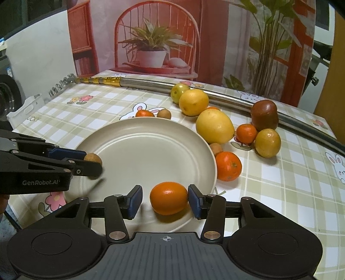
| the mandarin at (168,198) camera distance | 14.8 centimeters |
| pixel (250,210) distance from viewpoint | 7.3 centimeters |
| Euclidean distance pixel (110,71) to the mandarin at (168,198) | 64.8 centimeters |
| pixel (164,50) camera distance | 61.2 centimeters |
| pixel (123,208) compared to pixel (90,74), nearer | Pixel (123,208) |
